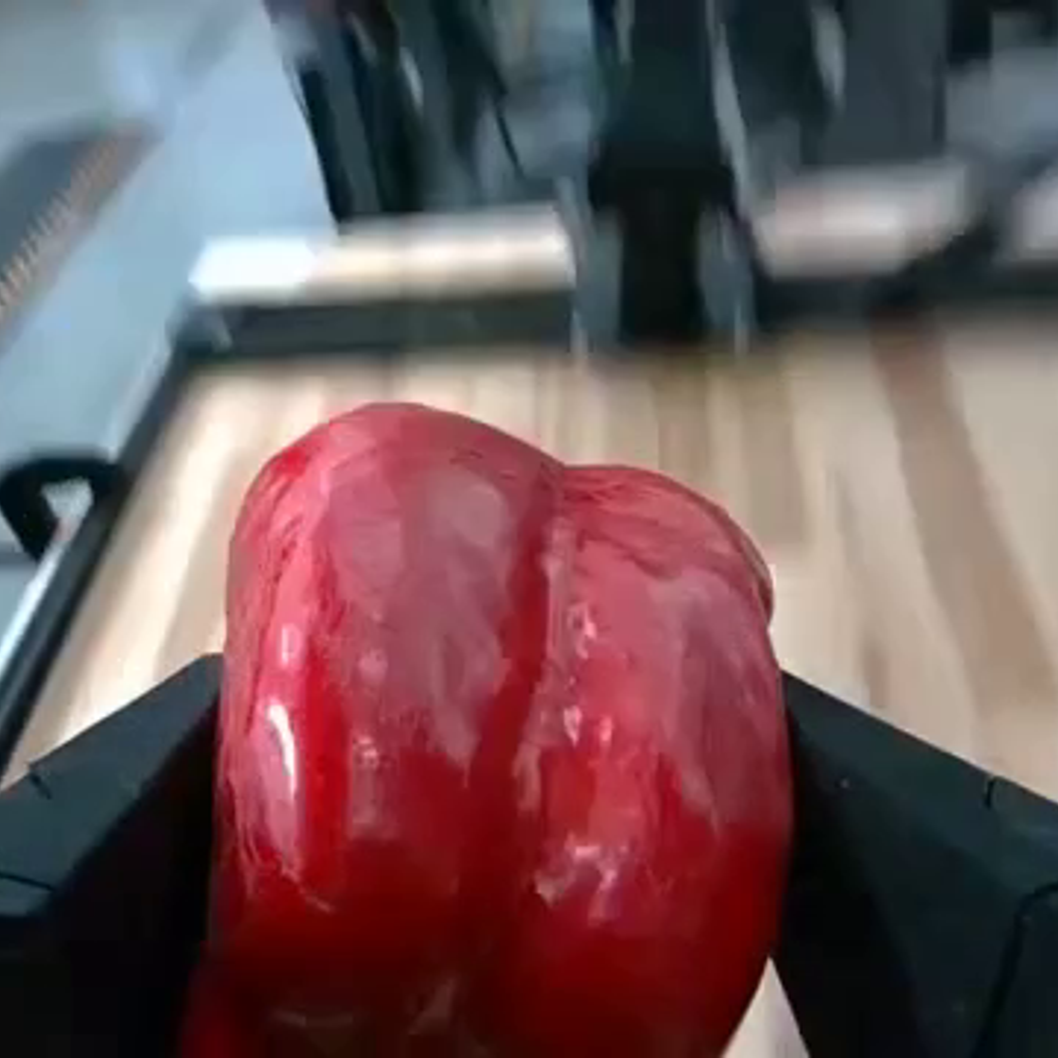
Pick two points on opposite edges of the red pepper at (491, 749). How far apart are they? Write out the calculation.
True size ≈ 5.0 cm
Edges: (218, 722), (791, 779)
Apparent size = √((791 − 218)² + (779 − 722)²) = 576 px
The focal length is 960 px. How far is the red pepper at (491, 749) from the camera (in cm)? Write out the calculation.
Depth = focal length × true size / apparent size = 960 × 5.0 / 576 = 8.3 cm
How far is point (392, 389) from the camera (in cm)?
69.1
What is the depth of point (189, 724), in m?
0.085
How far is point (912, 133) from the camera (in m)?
0.544
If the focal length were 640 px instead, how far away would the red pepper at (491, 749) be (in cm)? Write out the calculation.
Depth = focal length × true size / apparent size = 640 × 5.0 / 576 = 5.6 cm
